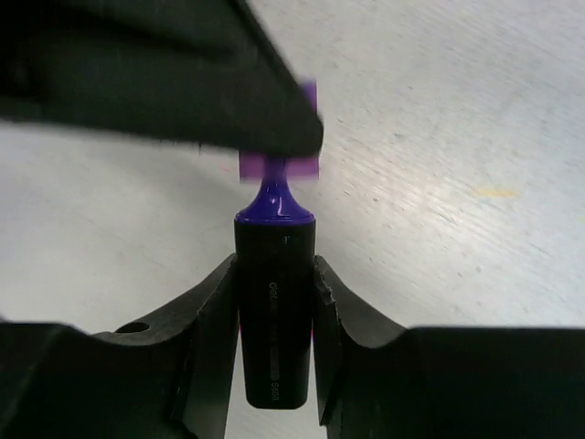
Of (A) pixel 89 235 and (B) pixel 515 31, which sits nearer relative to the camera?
(B) pixel 515 31

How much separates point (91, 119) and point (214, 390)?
0.244 feet

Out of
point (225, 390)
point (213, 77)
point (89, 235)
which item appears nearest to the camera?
point (213, 77)

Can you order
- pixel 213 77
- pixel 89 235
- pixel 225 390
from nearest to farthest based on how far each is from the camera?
pixel 213 77, pixel 225 390, pixel 89 235

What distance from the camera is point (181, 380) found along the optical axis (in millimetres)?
69

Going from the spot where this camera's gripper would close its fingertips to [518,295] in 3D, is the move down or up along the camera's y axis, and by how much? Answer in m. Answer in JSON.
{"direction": "down", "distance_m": 0.024}

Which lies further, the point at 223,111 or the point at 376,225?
the point at 376,225

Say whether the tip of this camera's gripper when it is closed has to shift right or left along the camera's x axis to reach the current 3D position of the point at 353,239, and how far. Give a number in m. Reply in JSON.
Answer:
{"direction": "right", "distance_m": 0.042}

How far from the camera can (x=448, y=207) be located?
0.206 metres

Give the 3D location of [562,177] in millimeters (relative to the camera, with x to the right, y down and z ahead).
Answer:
(150, -26, 197)

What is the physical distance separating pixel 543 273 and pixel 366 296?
100 mm

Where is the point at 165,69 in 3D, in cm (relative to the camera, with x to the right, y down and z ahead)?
(-2.9, -3.5, 8.0)

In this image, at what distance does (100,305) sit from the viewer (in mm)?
238

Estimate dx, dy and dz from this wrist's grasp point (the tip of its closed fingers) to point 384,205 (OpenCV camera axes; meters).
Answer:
(0.060, -0.028, 0.061)

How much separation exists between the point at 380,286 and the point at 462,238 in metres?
0.055

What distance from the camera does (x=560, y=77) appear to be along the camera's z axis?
0.639 feet

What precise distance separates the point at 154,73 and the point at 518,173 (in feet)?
0.653

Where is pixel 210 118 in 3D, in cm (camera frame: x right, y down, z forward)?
(-2.0, -2.6, 8.8)

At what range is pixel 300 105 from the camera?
0.103m

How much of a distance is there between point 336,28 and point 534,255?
17.3 cm

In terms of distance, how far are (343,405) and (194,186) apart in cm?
18.0

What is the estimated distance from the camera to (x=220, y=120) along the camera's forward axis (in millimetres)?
90

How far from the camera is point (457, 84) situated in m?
0.202

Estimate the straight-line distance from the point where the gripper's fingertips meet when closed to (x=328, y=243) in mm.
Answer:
72

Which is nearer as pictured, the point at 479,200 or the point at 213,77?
the point at 213,77

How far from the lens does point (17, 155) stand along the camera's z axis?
9.50 inches

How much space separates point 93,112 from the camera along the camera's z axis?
2.87 inches
